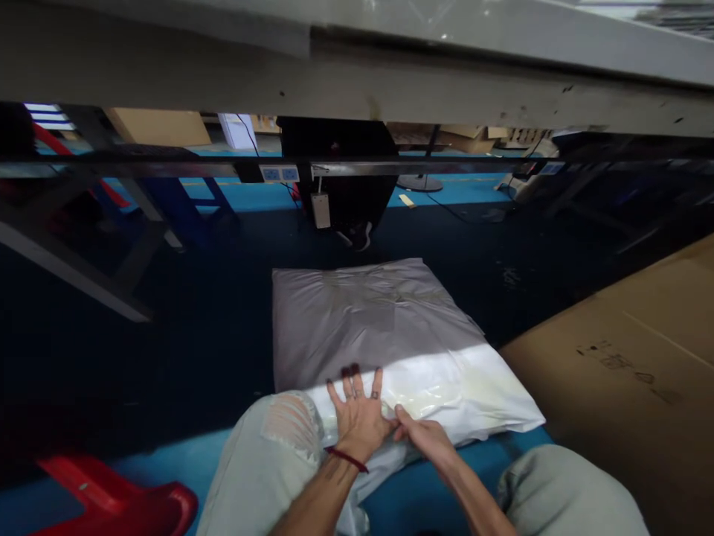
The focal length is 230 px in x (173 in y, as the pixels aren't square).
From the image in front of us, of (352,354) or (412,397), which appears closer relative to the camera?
(412,397)

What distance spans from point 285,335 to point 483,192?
1935mm

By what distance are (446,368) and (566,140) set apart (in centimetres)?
175.0

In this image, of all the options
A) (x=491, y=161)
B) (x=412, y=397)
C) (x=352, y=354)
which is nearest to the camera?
(x=412, y=397)

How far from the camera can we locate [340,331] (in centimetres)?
53.6

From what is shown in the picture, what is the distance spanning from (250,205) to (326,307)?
94.7cm

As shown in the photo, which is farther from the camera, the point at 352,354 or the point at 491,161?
the point at 491,161

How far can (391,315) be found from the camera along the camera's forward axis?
22.29 inches

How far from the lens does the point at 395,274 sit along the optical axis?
0.724 meters

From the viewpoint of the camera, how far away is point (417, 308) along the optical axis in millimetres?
620

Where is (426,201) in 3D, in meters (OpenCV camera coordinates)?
(0.470, -0.591, 1.571)

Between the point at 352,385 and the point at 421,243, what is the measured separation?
3.889 ft

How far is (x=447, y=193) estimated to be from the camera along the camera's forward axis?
1.703 metres

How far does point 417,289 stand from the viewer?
673 mm

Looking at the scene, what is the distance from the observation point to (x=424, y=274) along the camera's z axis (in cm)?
73.7

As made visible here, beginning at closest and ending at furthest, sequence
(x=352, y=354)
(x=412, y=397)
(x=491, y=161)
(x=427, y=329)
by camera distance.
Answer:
(x=412, y=397) → (x=352, y=354) → (x=427, y=329) → (x=491, y=161)

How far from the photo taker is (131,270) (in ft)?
2.252

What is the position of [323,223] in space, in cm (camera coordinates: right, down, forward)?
(-11.9, -21.1, 84.5)

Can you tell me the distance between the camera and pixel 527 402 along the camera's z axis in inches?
18.53

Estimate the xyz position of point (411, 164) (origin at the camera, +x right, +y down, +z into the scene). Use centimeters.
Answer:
(15.5, -38.4, 66.3)

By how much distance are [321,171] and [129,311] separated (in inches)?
28.62

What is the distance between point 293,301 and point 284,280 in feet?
0.339

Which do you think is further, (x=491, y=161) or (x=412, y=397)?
(x=491, y=161)
